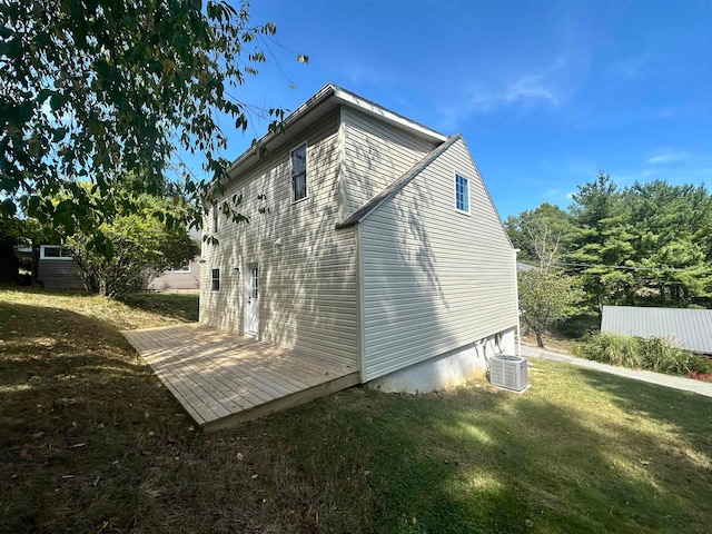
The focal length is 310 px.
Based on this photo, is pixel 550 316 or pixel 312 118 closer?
pixel 312 118

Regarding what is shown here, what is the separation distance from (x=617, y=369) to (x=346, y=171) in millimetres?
17288

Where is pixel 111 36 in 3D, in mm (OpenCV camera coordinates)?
(-1804, -1705, 2322)

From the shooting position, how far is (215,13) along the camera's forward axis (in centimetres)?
266

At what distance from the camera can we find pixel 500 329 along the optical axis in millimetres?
11031

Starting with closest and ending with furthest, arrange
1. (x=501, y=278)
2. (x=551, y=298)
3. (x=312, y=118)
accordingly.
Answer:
(x=312, y=118) → (x=501, y=278) → (x=551, y=298)

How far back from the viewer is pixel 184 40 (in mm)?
2061

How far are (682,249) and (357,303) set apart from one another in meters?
28.2

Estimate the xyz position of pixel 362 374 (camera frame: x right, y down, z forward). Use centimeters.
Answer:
(11, 192, 562)

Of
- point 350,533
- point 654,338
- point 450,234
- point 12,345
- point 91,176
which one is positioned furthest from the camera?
point 654,338

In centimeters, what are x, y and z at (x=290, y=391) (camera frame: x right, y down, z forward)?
(-97, 184, 467)

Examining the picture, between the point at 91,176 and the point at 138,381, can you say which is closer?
the point at 91,176

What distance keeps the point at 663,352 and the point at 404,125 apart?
1788 centimetres

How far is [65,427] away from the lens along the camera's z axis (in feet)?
10.4

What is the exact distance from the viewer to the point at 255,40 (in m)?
4.11

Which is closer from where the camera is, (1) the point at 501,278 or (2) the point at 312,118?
(2) the point at 312,118

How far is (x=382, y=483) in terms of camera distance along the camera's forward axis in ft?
10.3

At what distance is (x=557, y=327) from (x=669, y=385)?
1477cm

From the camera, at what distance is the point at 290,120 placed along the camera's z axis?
6820 mm

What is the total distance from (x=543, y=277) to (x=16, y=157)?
82.1 ft

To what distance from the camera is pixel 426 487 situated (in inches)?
125

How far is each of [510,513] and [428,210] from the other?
5.94 m

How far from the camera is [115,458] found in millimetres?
2887
